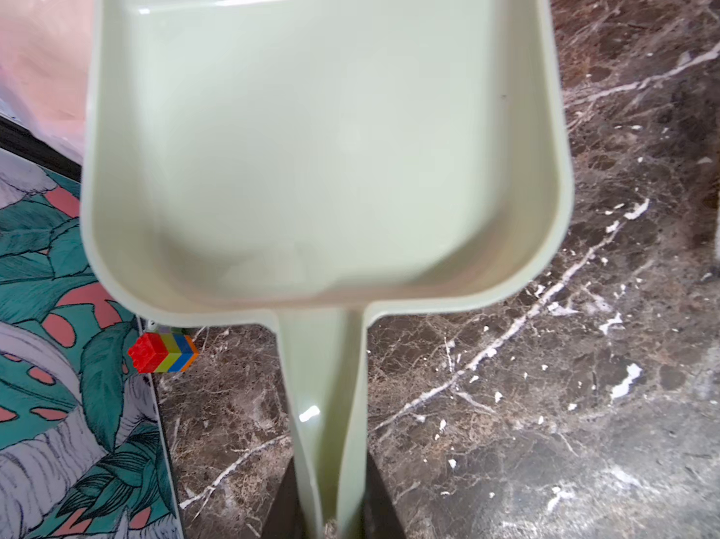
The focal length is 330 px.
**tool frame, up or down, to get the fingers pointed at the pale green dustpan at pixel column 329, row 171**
up

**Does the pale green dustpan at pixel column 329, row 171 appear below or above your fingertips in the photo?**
above

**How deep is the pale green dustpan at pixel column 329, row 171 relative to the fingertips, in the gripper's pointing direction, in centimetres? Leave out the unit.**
4.8

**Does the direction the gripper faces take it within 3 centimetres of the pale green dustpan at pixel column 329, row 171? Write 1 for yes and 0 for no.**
0

